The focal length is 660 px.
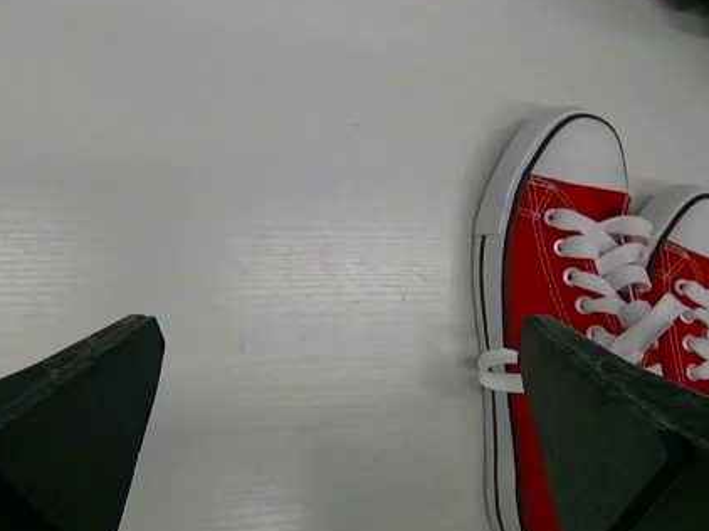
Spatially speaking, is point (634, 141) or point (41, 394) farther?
point (634, 141)

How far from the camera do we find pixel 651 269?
375mm

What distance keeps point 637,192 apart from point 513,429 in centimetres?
19.0

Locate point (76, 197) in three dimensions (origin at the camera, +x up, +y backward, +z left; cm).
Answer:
(3.0, -28.8, 12.2)

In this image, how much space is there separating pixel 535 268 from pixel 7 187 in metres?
0.25

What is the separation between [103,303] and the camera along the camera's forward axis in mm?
288

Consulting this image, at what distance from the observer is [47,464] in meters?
0.10

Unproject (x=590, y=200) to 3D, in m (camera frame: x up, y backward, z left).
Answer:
(0.034, -0.347, -0.126)

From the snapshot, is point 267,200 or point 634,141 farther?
point 634,141

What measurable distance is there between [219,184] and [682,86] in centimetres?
33.8

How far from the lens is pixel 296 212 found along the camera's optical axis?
329 millimetres

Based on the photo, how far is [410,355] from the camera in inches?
13.60

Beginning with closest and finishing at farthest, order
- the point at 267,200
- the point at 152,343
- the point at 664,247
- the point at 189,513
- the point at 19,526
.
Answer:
the point at 19,526 → the point at 152,343 → the point at 189,513 → the point at 267,200 → the point at 664,247

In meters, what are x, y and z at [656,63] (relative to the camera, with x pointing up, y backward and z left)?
(0.140, -0.446, -0.208)

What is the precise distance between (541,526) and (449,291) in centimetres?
12.7

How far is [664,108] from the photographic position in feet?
1.46

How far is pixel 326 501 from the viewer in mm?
319

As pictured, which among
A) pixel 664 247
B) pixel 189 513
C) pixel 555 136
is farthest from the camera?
pixel 664 247

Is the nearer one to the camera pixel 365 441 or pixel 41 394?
pixel 41 394

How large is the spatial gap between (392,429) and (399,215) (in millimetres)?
111

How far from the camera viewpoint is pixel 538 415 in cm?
13.7

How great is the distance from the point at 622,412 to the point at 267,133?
263mm

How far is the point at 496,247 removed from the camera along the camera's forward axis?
348 mm
